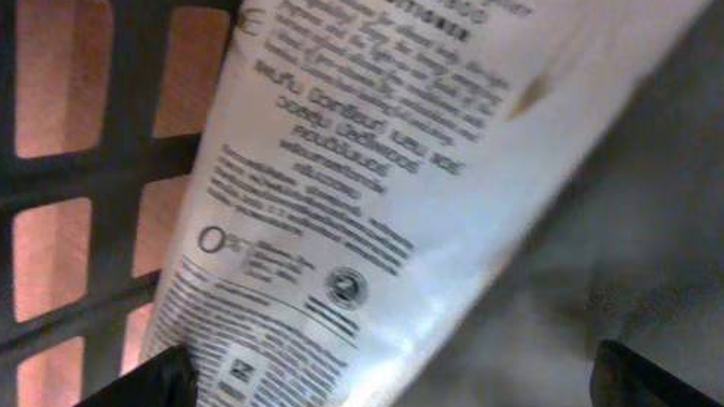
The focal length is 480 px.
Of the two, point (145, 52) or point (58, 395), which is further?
point (58, 395)

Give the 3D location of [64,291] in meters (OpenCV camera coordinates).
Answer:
(-0.056, 0.017, 0.095)

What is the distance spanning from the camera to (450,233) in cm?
8.4

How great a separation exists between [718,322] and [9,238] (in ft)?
0.42

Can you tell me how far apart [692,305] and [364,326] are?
6.5cm

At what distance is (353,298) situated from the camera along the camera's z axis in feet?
0.29

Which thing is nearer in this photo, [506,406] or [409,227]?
[409,227]

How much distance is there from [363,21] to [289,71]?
15 mm

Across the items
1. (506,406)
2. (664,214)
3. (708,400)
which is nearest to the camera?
(708,400)

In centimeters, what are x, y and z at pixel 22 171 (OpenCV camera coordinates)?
(-5.3, -0.5, 7.8)

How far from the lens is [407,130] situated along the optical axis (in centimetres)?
7.9

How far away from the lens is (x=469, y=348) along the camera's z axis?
113 millimetres

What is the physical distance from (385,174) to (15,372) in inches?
3.18

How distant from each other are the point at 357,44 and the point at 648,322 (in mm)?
79

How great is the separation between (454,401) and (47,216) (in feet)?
0.31

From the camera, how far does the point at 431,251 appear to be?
0.278 feet

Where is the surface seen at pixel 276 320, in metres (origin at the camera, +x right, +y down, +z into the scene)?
(-0.016, 0.022, 0.091)

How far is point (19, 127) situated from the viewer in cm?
7.6

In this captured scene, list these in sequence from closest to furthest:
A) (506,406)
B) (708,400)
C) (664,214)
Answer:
(708,400) < (664,214) < (506,406)

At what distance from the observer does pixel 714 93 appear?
0.08 metres

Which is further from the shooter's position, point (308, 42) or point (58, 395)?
point (58, 395)

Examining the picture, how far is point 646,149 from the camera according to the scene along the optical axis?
0.282 feet

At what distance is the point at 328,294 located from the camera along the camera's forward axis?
8.8 centimetres
